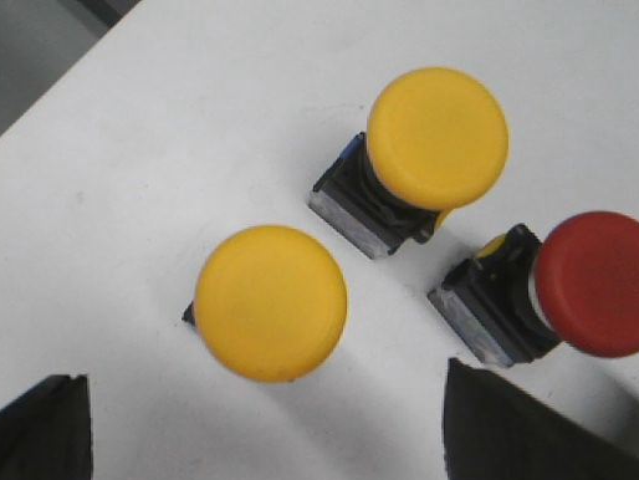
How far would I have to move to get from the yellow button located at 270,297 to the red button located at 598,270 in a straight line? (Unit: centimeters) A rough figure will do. 9 cm.
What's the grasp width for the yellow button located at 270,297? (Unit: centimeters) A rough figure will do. 4 cm.
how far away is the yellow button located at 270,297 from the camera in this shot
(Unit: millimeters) 148 mm.
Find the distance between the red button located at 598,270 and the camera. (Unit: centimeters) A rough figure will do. 16 cm.
